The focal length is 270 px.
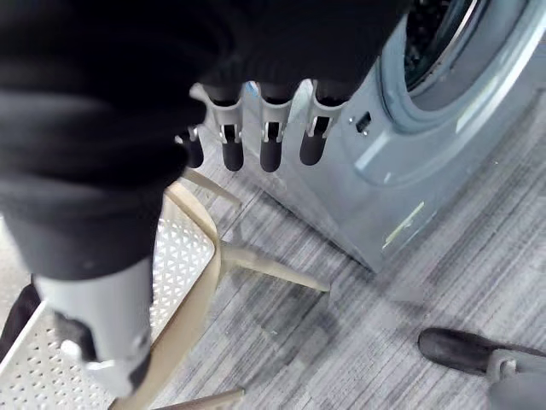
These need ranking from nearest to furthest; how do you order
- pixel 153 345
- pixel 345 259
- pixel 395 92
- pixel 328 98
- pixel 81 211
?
1. pixel 81 211
2. pixel 328 98
3. pixel 395 92
4. pixel 153 345
5. pixel 345 259

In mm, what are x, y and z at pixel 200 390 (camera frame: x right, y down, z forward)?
(-167, 425, 669)

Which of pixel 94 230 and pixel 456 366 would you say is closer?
pixel 94 230

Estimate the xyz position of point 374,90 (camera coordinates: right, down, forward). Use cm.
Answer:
(9.5, -11.4, 23.6)

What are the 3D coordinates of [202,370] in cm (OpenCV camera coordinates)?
(-16.3, 38.0, 68.0)

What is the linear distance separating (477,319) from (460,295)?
0.044m

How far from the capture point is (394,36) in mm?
208

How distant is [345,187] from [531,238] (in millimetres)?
409

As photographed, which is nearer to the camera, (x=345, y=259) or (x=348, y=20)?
(x=348, y=20)

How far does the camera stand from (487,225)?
0.486 m

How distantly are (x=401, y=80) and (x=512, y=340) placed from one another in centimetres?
46.5

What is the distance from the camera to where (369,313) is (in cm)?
54.8

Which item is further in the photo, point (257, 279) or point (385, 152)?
point (257, 279)

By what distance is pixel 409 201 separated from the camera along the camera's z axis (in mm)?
405

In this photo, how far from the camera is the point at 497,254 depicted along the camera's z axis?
1.544 feet

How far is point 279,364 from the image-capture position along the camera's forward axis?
608mm

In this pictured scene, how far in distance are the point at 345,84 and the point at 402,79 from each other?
7.24 inches

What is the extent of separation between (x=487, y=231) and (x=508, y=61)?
276 millimetres

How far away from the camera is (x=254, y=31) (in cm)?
6.0

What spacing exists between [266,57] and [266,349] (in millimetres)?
656

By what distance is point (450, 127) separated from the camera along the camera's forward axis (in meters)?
0.361

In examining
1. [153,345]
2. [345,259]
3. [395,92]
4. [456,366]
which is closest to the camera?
[395,92]

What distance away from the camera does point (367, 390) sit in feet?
1.719
